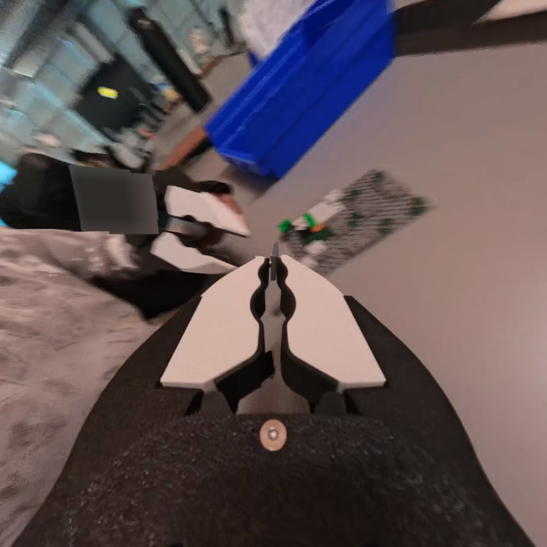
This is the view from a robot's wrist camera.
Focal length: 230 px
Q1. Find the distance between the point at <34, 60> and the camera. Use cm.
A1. I'd say 391.9 cm.

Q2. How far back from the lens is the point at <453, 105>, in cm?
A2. The point at <453, 105> sits about 25.0 cm away.

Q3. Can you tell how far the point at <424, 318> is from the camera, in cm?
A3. 16.5 cm from the camera.

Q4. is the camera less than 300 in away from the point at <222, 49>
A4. yes

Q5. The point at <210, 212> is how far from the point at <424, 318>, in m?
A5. The distance is about 0.185 m.

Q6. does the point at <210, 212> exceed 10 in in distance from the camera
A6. no

